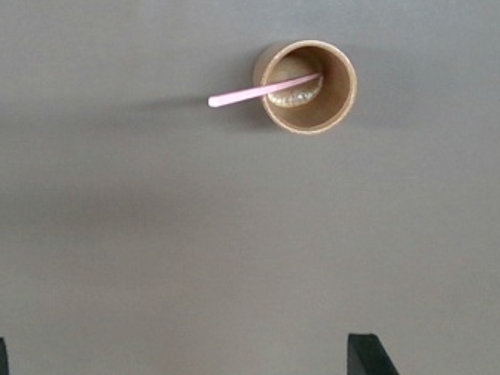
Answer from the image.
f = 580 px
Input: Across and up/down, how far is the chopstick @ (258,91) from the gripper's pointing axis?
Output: right 54 millimeters; up 57 millimeters
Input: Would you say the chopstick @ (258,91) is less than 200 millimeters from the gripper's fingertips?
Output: no
